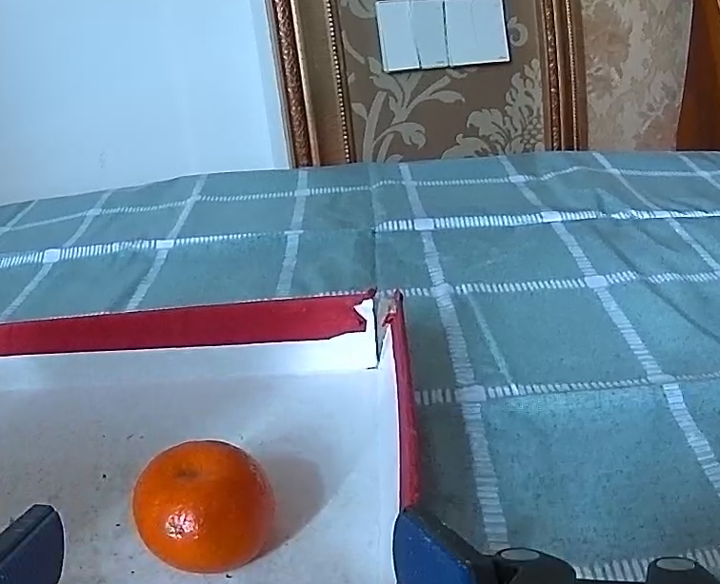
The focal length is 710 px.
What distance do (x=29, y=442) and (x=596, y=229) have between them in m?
0.368

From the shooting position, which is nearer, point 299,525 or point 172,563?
point 172,563

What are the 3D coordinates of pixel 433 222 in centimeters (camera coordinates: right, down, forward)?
(5.2, -4.8, 49.2)

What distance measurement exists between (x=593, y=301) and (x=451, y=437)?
0.145 m

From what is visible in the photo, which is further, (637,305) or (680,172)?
(680,172)

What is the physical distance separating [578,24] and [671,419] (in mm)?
820

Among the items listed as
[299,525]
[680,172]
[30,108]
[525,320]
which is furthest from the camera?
[30,108]

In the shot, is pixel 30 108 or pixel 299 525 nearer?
pixel 299 525

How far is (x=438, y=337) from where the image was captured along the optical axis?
34.7cm

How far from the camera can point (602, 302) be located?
370mm

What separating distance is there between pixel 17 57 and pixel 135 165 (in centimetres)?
21.4

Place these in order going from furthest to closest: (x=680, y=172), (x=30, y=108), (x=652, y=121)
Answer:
(x=652, y=121) > (x=30, y=108) > (x=680, y=172)

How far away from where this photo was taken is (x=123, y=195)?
0.616 metres

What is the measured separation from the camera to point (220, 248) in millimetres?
481

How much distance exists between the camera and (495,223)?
0.482 meters

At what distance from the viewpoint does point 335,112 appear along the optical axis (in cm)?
85.1

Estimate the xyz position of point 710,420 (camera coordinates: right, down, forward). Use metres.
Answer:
(0.149, 0.050, 0.270)

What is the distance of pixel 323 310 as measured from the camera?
0.312m

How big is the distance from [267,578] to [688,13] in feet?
3.689

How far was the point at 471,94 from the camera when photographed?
900 millimetres

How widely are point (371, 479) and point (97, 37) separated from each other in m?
0.765

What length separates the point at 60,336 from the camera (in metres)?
0.314

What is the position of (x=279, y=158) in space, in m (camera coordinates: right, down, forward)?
(-0.101, -0.173, 0.908)
